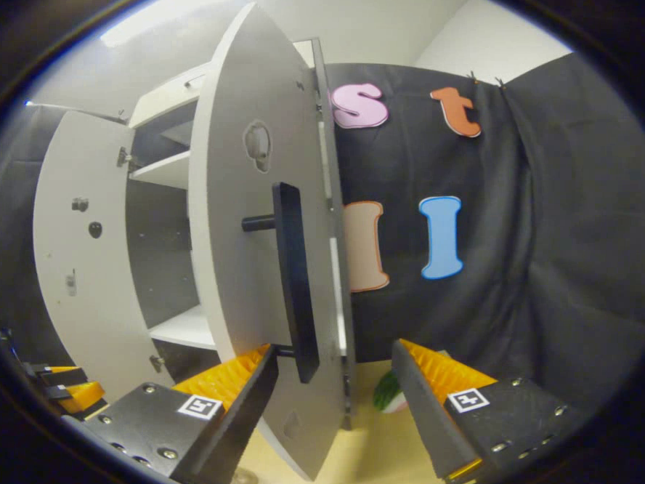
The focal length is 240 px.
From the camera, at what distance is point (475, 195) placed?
0.63 m

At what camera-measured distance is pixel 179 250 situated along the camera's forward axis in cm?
63.3

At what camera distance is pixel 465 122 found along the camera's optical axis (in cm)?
60.6

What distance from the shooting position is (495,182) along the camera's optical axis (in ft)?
2.00

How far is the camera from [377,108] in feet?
2.15

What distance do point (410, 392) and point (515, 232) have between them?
31.90 inches

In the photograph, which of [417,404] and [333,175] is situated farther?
[333,175]

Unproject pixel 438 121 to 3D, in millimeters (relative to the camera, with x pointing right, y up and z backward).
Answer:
(393, 475, -625)

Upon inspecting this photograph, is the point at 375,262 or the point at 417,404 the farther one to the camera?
the point at 375,262

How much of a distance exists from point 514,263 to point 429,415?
833mm

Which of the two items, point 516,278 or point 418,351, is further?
point 516,278

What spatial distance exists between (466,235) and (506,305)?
1.176ft

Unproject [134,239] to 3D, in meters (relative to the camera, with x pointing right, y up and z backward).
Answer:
(-0.469, 0.013, -0.439)

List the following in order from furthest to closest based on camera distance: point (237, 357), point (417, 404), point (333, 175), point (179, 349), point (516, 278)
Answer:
point (516, 278)
point (179, 349)
point (333, 175)
point (237, 357)
point (417, 404)

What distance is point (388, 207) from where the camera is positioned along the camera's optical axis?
684 mm

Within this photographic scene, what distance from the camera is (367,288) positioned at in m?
0.72

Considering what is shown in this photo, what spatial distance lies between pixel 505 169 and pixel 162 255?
1.15m

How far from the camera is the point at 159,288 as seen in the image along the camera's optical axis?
51.1 cm

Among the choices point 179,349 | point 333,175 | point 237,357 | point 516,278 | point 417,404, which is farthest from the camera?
point 516,278

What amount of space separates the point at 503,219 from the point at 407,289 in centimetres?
43.8

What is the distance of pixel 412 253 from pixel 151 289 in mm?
768

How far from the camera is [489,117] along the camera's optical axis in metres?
0.58

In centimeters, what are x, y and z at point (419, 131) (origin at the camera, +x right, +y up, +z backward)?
(31.8, 42.1, -64.2)
